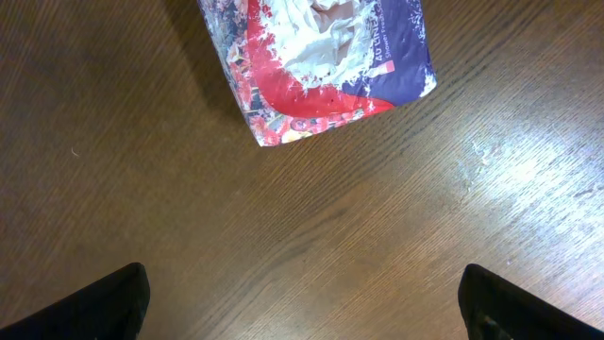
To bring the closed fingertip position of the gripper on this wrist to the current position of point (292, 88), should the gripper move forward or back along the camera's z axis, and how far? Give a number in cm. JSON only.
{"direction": "forward", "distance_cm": 8.9}

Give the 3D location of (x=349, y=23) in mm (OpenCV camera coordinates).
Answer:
(28, -82, 171)

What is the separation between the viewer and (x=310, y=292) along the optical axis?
0.989 ft

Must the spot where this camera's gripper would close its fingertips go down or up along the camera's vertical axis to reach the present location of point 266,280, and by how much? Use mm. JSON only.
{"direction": "down", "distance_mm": 75}

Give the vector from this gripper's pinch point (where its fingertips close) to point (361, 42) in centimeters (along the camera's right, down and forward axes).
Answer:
(3.6, -10.7, 7.9)

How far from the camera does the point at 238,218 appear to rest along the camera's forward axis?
27.9 cm

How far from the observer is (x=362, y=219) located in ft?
0.905

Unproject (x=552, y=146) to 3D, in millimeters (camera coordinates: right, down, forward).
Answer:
(210, -18, 251)

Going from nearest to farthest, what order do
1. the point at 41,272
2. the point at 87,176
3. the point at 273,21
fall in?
the point at 273,21, the point at 87,176, the point at 41,272

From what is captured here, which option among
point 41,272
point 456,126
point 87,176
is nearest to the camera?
point 456,126

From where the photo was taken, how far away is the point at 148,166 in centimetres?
26.6

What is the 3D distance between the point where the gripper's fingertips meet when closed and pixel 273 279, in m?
0.217

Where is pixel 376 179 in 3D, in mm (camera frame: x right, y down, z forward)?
(66, 10, 264)

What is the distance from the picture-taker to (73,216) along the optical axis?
0.932 feet

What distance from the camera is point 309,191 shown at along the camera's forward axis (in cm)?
26.9

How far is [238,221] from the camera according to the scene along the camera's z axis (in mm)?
280

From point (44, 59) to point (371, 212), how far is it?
11.70 inches

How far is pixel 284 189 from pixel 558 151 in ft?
0.759

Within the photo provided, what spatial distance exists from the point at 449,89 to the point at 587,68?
103 millimetres

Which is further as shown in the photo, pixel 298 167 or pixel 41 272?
pixel 41 272

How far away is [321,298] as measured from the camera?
11.97 inches

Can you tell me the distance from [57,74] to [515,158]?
38.3 centimetres

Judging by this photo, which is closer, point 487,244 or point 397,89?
point 397,89

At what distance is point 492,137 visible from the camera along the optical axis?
250 mm

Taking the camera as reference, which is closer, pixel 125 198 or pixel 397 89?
pixel 397 89

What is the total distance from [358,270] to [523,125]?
188mm

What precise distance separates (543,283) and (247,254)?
286 millimetres
